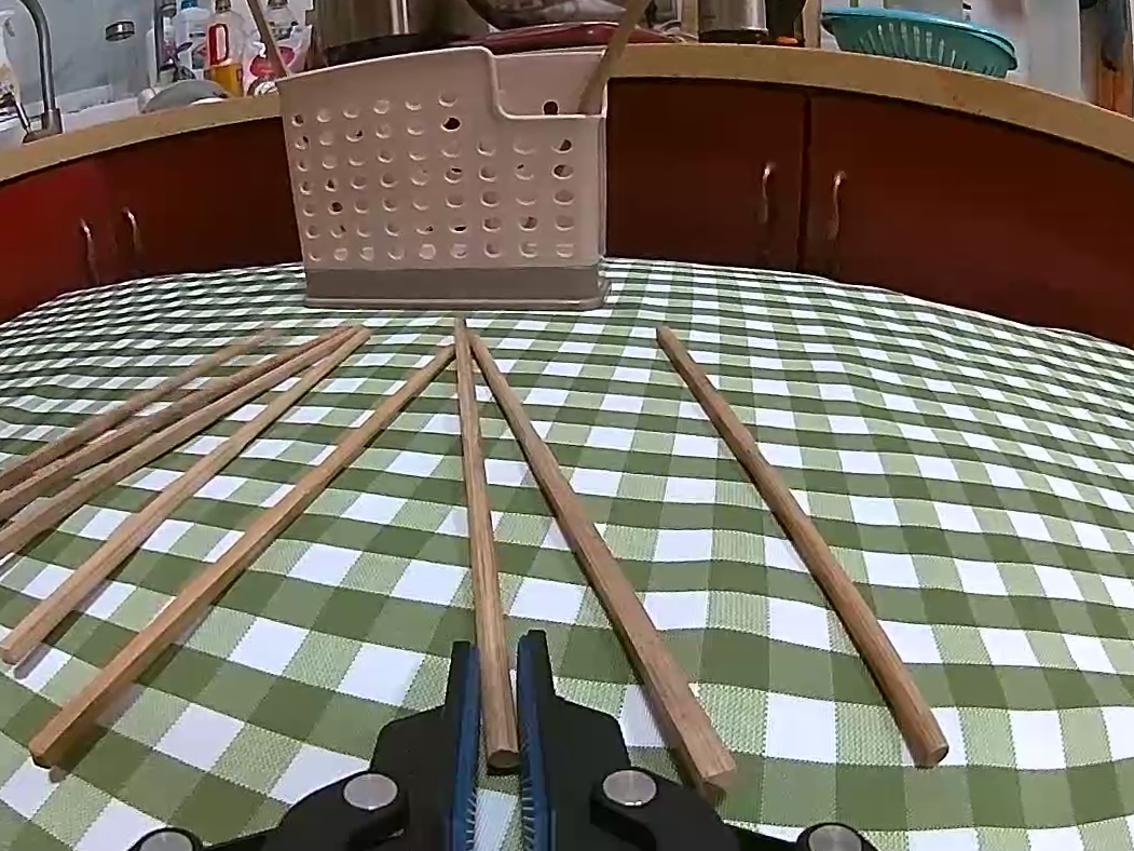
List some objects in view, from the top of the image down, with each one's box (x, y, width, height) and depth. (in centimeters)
1. teal plastic basket: [821, 6, 196, 72], 55.8 cm
2. beige plastic basket: [278, 48, 327, 260], 32.2 cm

